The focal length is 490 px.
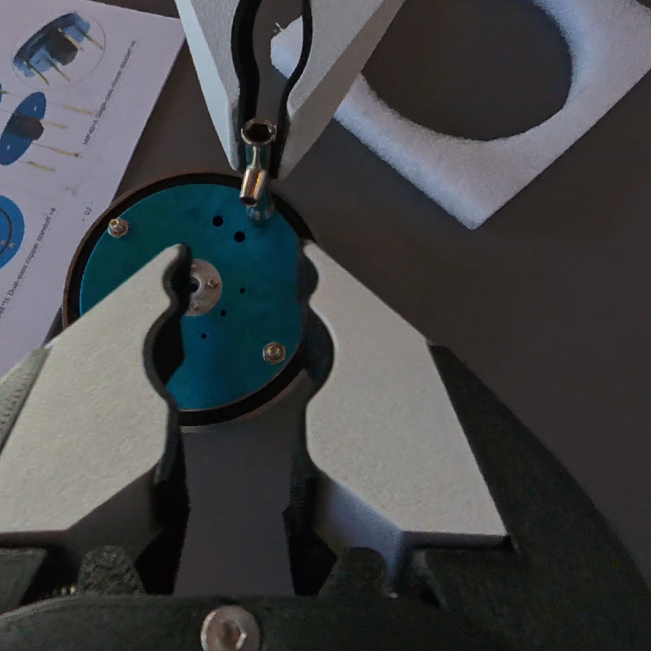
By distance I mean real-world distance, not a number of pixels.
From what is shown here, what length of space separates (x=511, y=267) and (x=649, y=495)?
86 millimetres

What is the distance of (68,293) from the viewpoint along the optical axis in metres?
0.161

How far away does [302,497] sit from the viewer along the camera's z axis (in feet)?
0.255

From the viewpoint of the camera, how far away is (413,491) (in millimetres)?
73

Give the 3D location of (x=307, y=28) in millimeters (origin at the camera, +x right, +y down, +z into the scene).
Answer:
(-6, -74, 118)

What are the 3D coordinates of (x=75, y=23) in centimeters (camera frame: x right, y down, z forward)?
(-12.2, -14.7, 21.3)

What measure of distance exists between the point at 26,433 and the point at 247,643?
0.045m

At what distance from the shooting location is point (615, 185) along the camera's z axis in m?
0.210

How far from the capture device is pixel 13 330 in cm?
17.9

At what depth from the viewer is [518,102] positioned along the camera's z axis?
0.216m

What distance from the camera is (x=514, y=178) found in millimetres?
196

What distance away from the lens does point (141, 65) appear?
21.0 cm

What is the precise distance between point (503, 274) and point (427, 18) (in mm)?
123

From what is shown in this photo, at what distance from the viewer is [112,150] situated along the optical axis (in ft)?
0.656

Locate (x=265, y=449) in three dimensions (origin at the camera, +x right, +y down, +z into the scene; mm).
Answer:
(-24, 43, 179)
